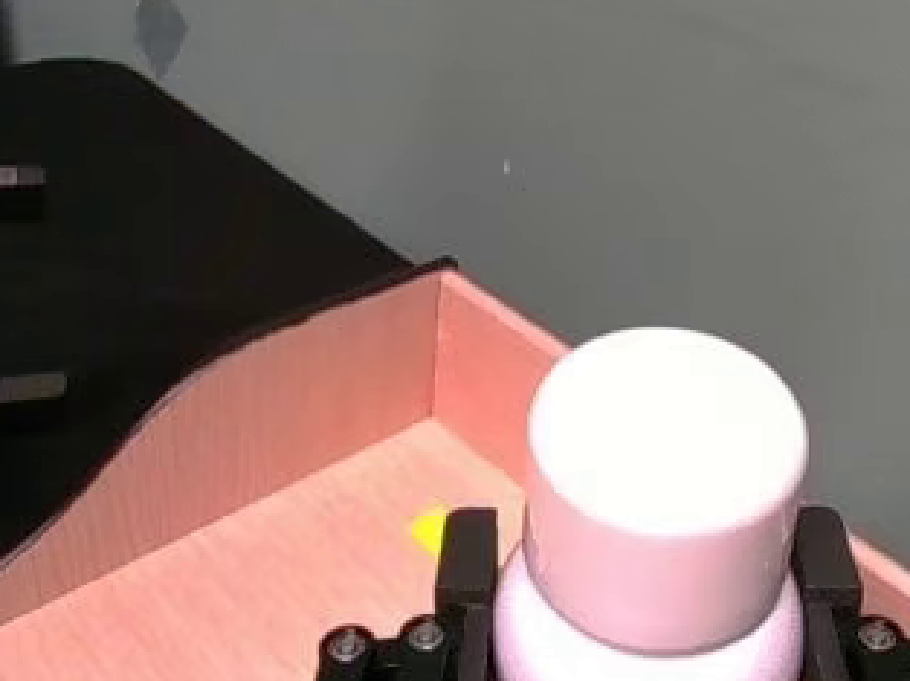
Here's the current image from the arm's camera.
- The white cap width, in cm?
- 3.1 centimetres
